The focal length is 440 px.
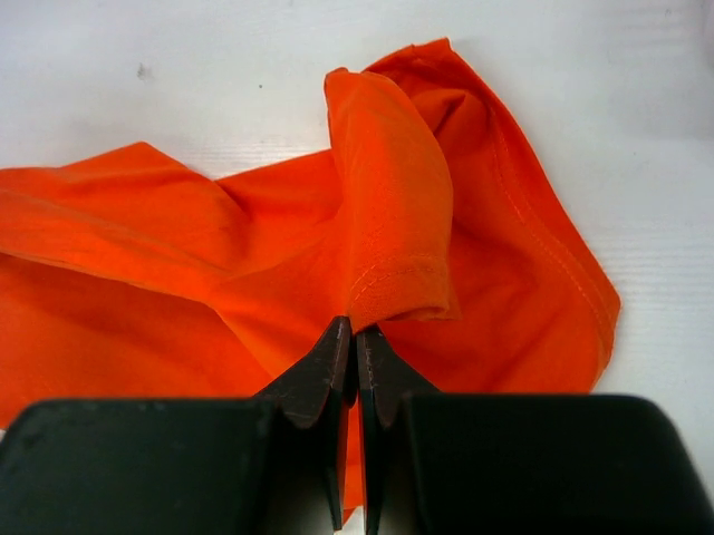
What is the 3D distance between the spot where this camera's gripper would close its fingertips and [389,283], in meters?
0.020

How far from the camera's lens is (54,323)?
37.7cm

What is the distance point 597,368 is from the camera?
0.787ft

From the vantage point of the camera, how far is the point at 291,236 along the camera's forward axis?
0.311 metres

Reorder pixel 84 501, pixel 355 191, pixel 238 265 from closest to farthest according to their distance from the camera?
pixel 84 501 → pixel 355 191 → pixel 238 265

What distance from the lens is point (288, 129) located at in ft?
1.079

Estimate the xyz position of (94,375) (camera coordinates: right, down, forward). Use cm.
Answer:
(-21.6, 9.1, 36.3)

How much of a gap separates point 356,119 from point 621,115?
0.608 ft

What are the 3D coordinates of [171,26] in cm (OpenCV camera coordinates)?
(-15.5, -20.4, 37.0)

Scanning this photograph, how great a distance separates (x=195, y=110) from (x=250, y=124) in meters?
0.054

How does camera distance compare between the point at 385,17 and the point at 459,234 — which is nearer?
the point at 459,234

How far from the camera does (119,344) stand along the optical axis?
1.174 ft

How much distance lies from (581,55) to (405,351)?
0.217 m

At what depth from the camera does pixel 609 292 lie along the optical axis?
0.795 ft

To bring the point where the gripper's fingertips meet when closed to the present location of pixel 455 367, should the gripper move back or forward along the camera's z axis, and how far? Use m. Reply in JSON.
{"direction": "forward", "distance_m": 0.118}

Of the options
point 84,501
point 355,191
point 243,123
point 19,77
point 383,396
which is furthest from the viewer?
point 19,77

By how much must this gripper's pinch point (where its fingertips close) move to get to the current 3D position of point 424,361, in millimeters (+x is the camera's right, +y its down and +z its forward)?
(44, 38, 120)

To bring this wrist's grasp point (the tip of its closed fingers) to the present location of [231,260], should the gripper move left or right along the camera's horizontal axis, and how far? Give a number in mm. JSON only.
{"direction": "left", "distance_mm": 87}

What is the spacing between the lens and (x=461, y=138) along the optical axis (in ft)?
0.919

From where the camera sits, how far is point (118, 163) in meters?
0.359

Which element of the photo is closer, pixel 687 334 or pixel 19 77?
pixel 687 334

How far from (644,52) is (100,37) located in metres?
0.431

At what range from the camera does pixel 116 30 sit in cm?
38.7

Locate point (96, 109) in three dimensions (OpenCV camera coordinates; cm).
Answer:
(-22.8, -13.9, 38.7)

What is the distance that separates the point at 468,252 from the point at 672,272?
0.115m

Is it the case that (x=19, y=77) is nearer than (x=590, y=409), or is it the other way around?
(x=590, y=409)

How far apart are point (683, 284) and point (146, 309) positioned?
371 mm
